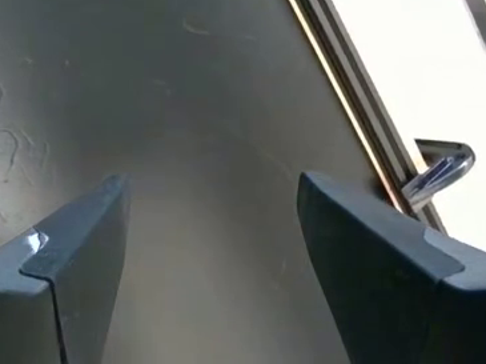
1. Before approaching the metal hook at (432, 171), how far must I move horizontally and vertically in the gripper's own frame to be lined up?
Right 8.0 inches, down 4.5 inches.
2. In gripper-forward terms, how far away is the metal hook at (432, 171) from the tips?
9.5 inches.
